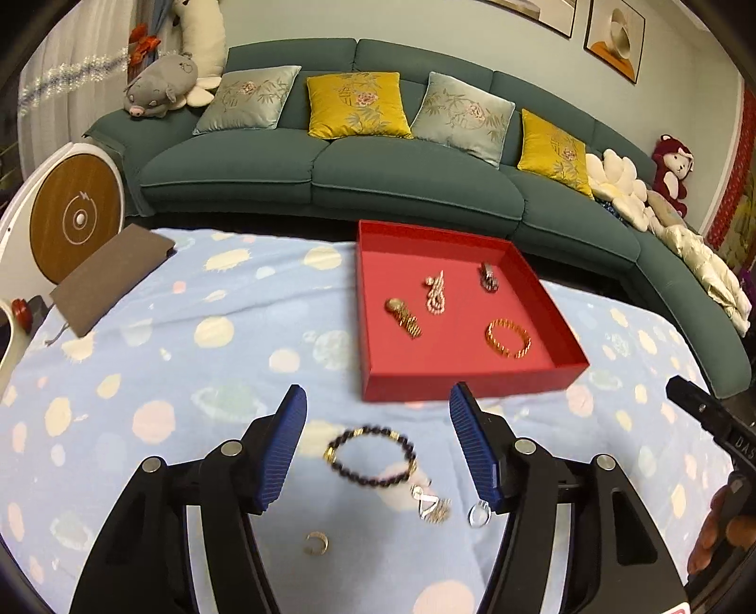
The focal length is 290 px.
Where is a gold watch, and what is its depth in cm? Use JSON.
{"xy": [403, 318], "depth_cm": 32.0}
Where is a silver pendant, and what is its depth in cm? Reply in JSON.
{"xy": [429, 506], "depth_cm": 19.2}
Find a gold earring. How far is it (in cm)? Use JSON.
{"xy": [315, 543], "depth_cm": 15.9}
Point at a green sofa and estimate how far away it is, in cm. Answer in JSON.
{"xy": [378, 175], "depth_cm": 81.2}
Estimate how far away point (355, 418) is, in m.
0.238
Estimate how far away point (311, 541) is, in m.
0.160
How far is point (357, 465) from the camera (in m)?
0.209
